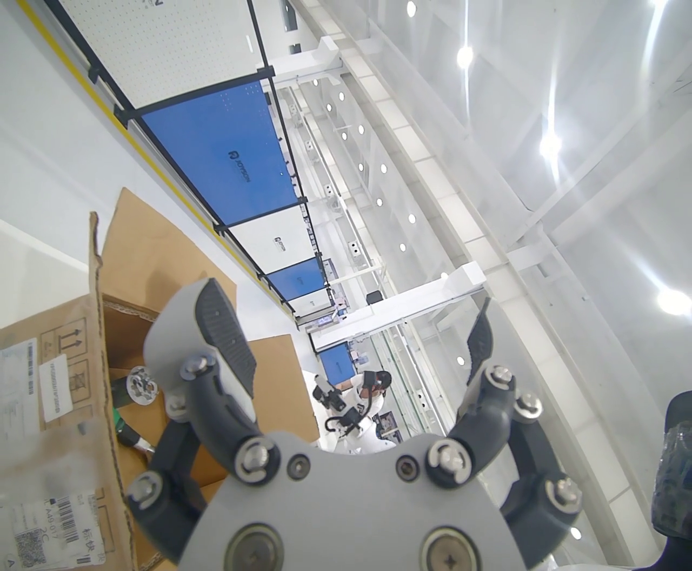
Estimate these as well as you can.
Could you estimate how far the spot at x=219, y=96 is from the camera?
Options: 1.9 meters | 1.1 meters
=> 1.9 meters
What's the distance to the spot at x=592, y=55 from the camera position?
Options: 2.8 meters | 1.3 meters
=> 2.8 meters
How far from the camera would you say the spot at x=589, y=132 is?
Options: 4.8 meters | 3.3 meters
=> 3.3 meters
The spot at x=166, y=119 to the spot at x=140, y=430, how far?
Options: 1.1 meters | 0.2 meters | 0.5 meters | 2.3 meters
=> 2.3 meters
Could you estimate how far the spot at x=166, y=119 is from the camera?
Options: 1.9 meters | 4.1 meters
=> 1.9 meters
